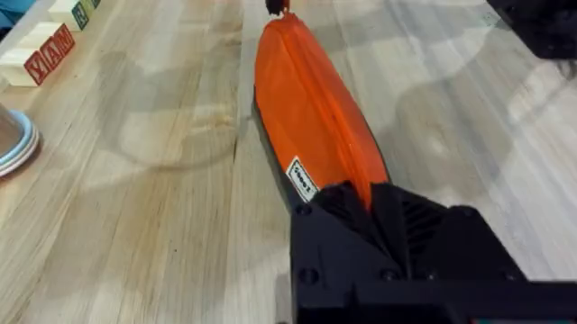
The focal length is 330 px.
From the camera, how far is the bag located at 311,118 (mm)? Digits only.
210
Say which is more distant from the camera: the spot at 191,101 or the round dish located at 13,145.
spot at 191,101
Straight-line distance, the bag located at 311,118 to the spot at 349,280 (mm)? Digits only.
117
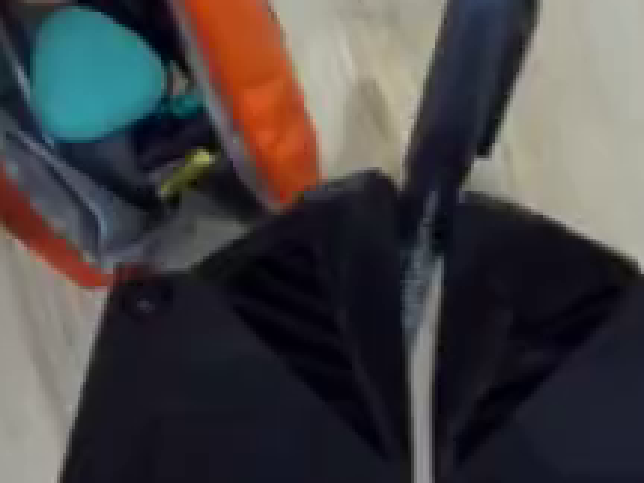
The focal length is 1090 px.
From the camera, how far is the spot at 55,395 (mm)? Digits only.
390
Say which is more distant from the camera: the spot at 141,138 or the spot at 234,7.
spot at 141,138
Straight-line distance, the spot at 22,353 to the spot at 624,105 (mm)? Digits only.
238
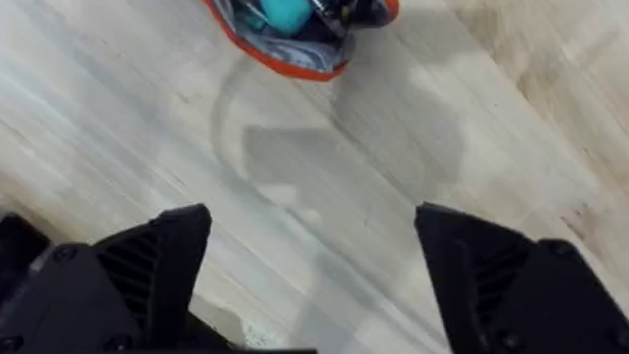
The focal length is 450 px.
From the camera, how far is the spot at 297,1 (mm)? Digits only.
337
Say which is more distant from the camera: the bag located at 279,45 or the spot at 421,48.
spot at 421,48
Straight-line distance, the bag located at 279,45 to the spot at 523,347 (mm)? Digits only.
272
